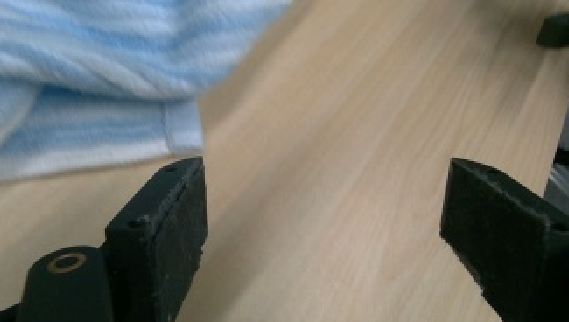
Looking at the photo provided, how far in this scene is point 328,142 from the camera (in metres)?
0.188

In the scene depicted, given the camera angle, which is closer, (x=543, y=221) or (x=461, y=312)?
(x=543, y=221)

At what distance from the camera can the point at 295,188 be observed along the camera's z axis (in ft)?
0.562

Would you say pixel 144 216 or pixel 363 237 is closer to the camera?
pixel 144 216

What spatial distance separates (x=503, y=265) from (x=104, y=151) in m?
0.135

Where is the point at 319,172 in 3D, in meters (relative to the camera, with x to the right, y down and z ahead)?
(0.017, 0.005, 0.179)

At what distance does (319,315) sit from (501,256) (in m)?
0.093

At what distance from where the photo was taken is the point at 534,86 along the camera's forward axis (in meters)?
0.277

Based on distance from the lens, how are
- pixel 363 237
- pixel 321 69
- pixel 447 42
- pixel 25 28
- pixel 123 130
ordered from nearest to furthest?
pixel 25 28
pixel 123 130
pixel 363 237
pixel 321 69
pixel 447 42

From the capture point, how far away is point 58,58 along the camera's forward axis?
125 millimetres

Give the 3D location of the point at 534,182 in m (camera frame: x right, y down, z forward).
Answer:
(0.158, 0.014, 0.236)

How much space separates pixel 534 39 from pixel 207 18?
284 mm

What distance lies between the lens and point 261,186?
16.6cm

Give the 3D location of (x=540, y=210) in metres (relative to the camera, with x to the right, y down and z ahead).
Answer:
(0.048, 0.009, 0.070)

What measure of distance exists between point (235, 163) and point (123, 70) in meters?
0.057

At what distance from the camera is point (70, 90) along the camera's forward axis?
14.5 centimetres

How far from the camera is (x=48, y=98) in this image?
142 millimetres

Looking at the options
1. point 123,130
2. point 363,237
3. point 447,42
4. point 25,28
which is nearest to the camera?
point 25,28

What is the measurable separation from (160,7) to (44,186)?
0.259 feet

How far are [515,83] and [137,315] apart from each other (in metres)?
0.290

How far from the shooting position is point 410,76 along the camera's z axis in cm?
22.9

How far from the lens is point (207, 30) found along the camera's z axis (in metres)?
0.145
